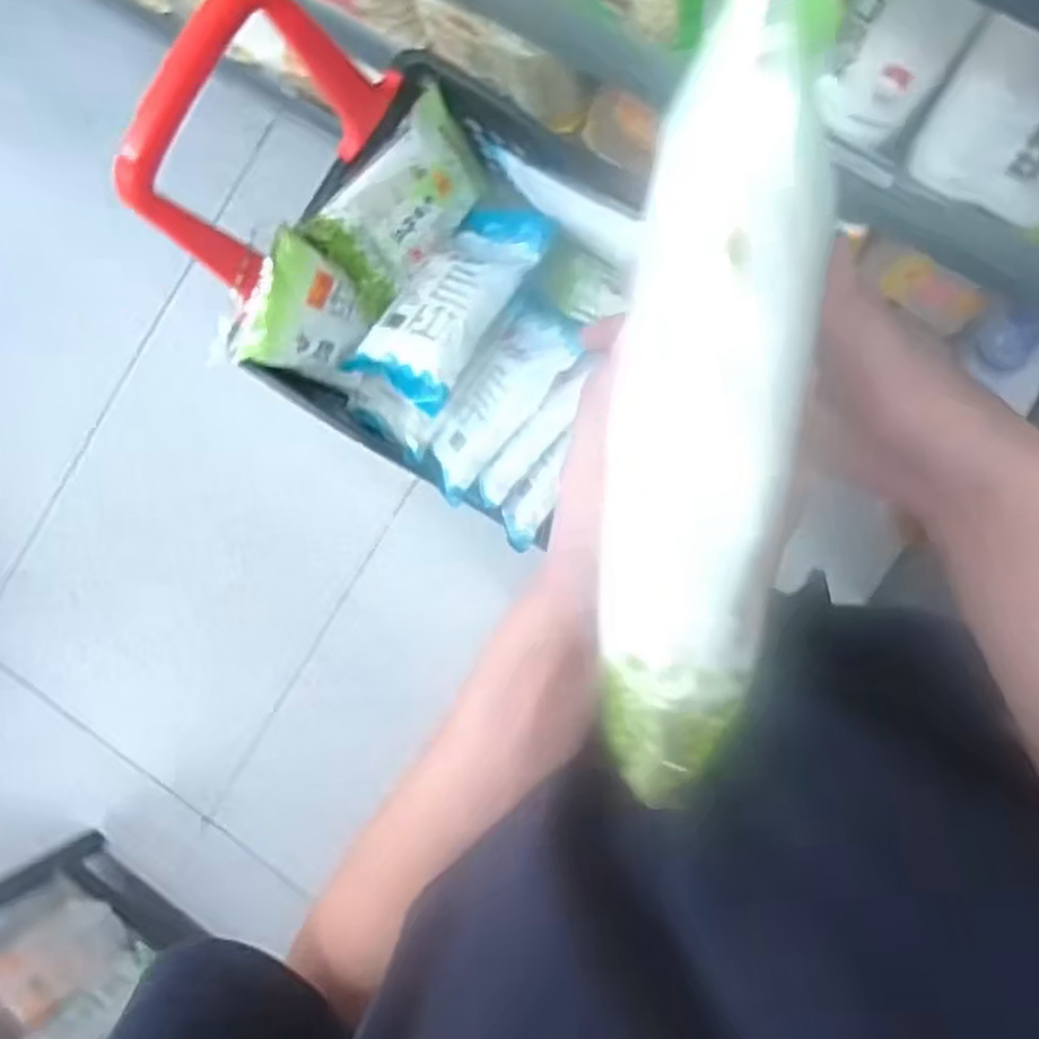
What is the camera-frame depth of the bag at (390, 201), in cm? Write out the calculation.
Opposite edges: (434, 83), (370, 319)
Actual size across the line of sight ≈ 27.8 cm
Size in the image = sqrt((434 - 370)^2 + (319 - 83)^2) = 245 px
Focal length ≈ 820 px
Distance from the camera = focal length * actual size / size in the image = 820 * 27.8 / 245 = 93.0 cm
